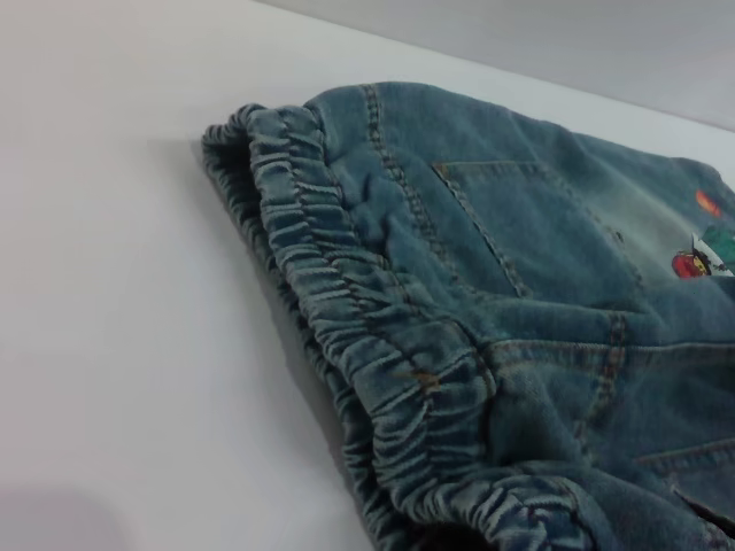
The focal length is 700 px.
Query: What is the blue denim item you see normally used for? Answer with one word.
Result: Wearing
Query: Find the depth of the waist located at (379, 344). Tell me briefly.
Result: Somewhere near 293 mm.
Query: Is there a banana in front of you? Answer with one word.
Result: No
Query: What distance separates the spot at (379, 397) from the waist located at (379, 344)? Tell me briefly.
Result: Somewhere around 26 mm.
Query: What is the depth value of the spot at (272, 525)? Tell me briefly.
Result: Depth: 252 mm.
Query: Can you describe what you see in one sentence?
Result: A pair of blue jeans with a gathered elastic waistband and a colorful design on one side lies on a smooth white surface.
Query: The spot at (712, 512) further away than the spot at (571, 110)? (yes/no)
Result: no
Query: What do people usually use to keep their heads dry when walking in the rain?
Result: An umbrella
